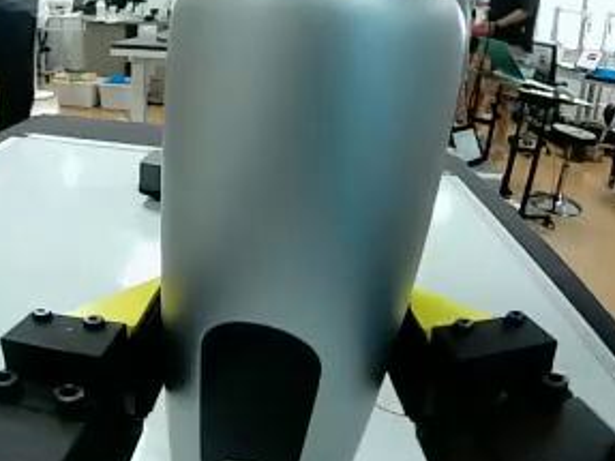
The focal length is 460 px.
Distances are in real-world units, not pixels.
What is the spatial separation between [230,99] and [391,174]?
28mm

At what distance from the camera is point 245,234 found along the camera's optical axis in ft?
0.244

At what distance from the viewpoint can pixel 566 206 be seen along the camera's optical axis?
2.496 m

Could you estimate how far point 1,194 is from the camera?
1.209 ft

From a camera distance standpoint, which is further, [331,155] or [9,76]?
[9,76]

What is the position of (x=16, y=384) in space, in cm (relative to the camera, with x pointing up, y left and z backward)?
(-3.2, 5.2, -6.9)

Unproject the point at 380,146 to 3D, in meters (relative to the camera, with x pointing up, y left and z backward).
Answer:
(0.013, -0.011, -0.070)

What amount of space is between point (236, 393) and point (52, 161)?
0.479 metres

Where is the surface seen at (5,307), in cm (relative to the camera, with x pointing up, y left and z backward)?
(-6.0, 18.7, -23.9)

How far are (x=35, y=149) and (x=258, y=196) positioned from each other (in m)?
0.537

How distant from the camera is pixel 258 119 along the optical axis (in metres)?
0.067

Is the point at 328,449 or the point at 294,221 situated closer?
the point at 294,221

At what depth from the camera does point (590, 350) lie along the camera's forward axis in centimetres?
26.3

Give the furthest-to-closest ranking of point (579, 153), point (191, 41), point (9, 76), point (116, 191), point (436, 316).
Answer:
1. point (579, 153)
2. point (9, 76)
3. point (116, 191)
4. point (436, 316)
5. point (191, 41)

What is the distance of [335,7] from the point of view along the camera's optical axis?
0.197 feet

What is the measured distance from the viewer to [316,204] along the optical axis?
0.071 m

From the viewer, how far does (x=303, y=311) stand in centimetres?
7.9

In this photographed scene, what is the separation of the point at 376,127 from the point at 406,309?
0.142 ft

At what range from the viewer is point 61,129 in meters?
0.564

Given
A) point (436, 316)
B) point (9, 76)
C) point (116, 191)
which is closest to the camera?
point (436, 316)

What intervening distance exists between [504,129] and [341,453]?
3521 millimetres

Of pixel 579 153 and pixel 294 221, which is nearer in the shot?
pixel 294 221

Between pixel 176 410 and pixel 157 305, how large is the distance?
0.026 metres
